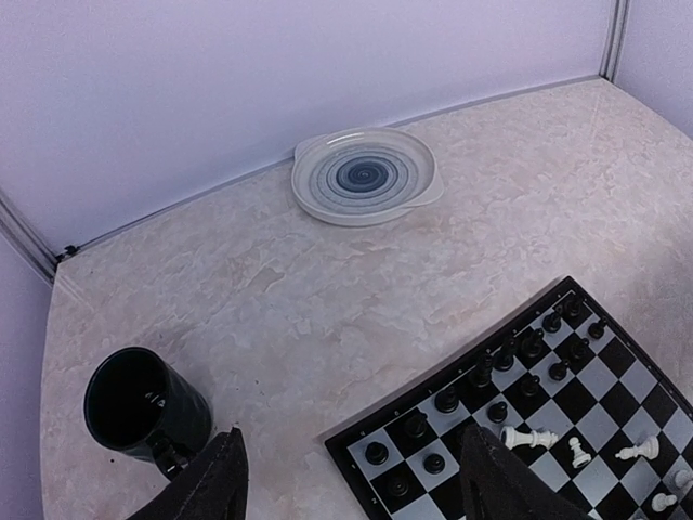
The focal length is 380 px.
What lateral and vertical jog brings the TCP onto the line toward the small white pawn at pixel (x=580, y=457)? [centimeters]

right by 17.4cm, then down by 14.4cm

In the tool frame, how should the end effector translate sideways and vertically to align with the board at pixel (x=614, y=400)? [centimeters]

right by 22.6cm, then down by 13.2cm

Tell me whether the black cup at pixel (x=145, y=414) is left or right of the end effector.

left

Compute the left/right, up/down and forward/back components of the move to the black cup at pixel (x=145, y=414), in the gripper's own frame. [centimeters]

left by 19.1cm, then down by 17.8cm, then forward by 15.0cm

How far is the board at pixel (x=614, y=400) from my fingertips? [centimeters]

28.5cm

